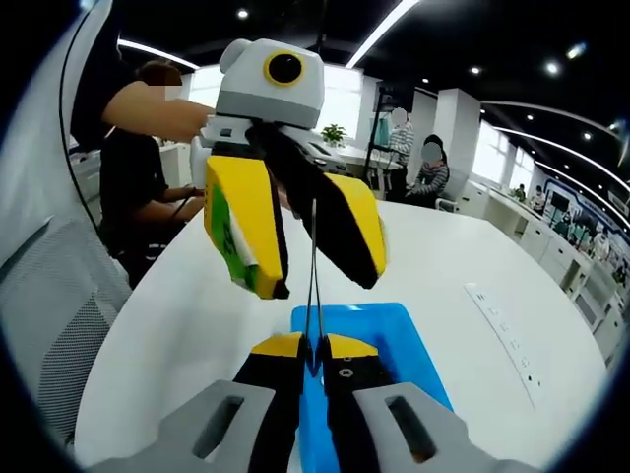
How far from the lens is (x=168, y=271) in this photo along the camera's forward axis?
268 millimetres

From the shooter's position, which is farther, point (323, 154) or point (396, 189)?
point (396, 189)

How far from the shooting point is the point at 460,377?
16.6 cm

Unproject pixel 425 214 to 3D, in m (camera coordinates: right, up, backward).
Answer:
(0.389, 0.093, -0.662)

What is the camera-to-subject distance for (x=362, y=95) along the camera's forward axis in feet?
11.187

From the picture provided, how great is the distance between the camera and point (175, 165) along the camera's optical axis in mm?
2385

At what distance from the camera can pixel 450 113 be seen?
9.250ft

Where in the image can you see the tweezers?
(313, 286)

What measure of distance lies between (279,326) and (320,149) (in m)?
0.197

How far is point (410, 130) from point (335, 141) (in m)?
1.302

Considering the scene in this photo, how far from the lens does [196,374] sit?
150 mm

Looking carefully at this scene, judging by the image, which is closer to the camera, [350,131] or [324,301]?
[324,301]

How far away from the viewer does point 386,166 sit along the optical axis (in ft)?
6.498

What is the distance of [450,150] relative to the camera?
305.9 centimetres

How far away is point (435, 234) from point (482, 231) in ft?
1.119

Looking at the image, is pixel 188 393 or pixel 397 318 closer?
pixel 188 393

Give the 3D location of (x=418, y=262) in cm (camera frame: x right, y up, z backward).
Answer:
(20.8, -4.5, -38.5)

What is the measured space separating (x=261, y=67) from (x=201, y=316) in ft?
0.855
